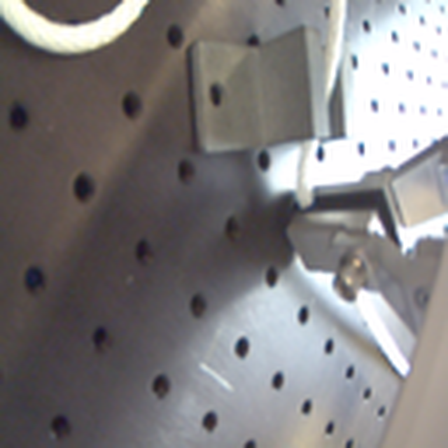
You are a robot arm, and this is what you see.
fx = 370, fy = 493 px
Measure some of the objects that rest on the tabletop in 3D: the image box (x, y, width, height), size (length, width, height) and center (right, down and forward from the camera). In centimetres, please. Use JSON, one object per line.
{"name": "gray metal bracket", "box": [192, 28, 154, 126], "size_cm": [4.9, 2.9, 2.9], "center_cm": [1.7, -3.5, 12.6]}

